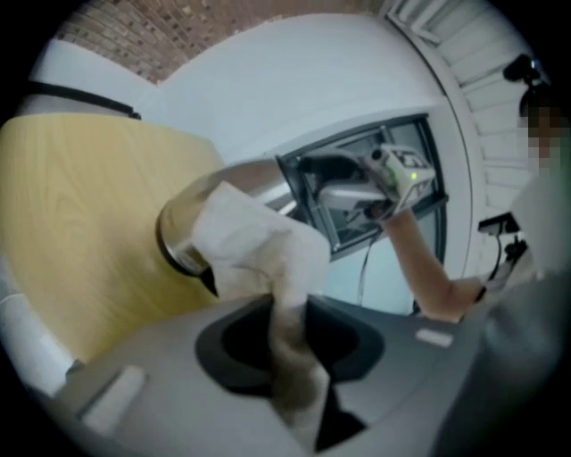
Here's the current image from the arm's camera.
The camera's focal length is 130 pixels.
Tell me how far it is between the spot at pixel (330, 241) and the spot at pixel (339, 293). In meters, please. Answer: About 0.645 m apart.
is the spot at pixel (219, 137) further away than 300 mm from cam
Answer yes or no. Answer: yes
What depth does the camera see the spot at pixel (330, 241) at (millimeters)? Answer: 1122 mm.
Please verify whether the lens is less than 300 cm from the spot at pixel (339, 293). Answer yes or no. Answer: yes
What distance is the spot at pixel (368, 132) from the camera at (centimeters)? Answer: Estimated at 86.6 cm.
